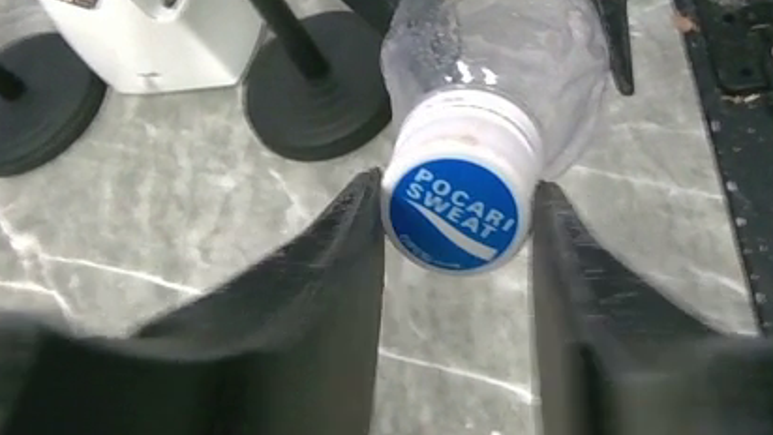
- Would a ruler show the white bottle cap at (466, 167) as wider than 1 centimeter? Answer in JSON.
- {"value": true}
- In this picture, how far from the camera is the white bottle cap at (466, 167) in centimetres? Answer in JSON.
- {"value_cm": 13.1}
